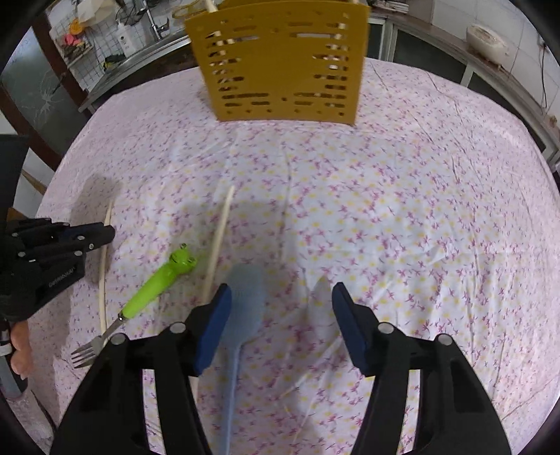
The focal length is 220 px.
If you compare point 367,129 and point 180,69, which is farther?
point 180,69

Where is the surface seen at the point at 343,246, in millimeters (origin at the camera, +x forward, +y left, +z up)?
(146, -44, -12)

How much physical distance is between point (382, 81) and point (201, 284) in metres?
0.334

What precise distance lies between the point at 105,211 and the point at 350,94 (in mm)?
285

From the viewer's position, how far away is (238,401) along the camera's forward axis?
0.357ft

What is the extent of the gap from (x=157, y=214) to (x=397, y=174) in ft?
0.713

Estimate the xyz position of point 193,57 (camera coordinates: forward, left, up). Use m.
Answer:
(0.636, 0.371, 0.730)

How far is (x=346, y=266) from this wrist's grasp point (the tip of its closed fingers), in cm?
4.6

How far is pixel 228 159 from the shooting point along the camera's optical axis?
188 mm

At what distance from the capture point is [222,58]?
0.471 ft

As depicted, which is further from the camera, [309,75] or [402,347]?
[309,75]

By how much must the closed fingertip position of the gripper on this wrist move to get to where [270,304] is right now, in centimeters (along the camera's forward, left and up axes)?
(0.6, 0.8, -1.2)

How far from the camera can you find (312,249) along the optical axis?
0.147 meters

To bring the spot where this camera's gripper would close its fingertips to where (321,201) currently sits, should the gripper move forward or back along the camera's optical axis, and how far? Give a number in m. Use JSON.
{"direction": "forward", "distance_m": 0.032}

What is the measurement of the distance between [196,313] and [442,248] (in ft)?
0.574

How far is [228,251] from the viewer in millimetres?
153

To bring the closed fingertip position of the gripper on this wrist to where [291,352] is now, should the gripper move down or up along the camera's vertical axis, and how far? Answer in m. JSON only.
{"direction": "down", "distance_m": 0.042}

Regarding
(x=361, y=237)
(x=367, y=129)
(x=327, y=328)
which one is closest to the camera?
(x=327, y=328)

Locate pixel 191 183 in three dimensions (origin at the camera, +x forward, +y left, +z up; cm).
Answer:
(18.2, 8.1, 4.2)

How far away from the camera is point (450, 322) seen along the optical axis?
112 millimetres

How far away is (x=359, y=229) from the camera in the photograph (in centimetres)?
14.9

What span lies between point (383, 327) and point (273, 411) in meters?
0.098

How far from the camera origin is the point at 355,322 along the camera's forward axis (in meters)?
0.080

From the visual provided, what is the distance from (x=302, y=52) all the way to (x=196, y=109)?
157mm

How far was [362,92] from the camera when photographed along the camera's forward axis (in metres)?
0.220

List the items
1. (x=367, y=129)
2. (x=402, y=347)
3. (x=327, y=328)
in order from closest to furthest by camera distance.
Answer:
(x=402, y=347) < (x=327, y=328) < (x=367, y=129)

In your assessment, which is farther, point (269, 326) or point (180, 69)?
point (180, 69)
